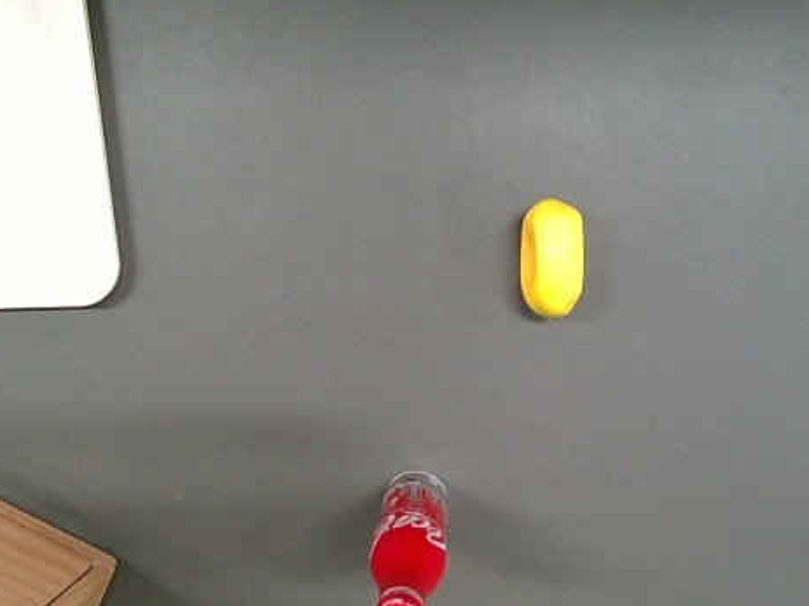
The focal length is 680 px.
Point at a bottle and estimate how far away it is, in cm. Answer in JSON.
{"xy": [411, 537], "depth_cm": 44.6}
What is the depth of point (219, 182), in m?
0.51
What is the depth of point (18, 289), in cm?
52.5
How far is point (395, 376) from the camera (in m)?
0.54
